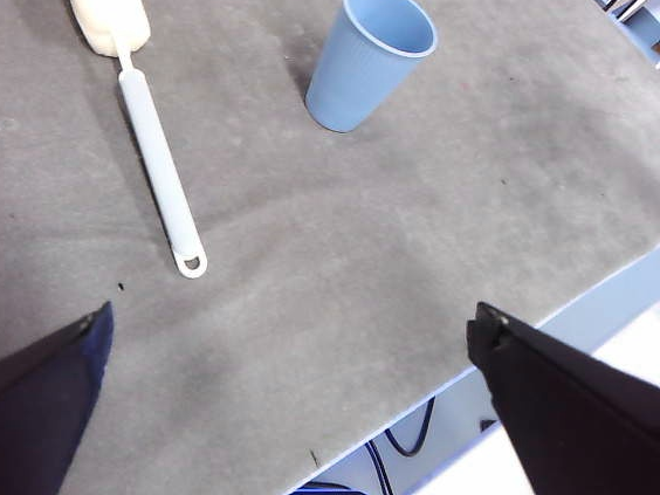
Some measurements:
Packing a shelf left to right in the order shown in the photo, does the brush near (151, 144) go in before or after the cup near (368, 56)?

Before

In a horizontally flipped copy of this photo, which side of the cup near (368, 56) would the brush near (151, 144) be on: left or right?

Right

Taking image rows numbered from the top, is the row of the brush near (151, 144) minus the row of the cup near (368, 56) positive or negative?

Positive

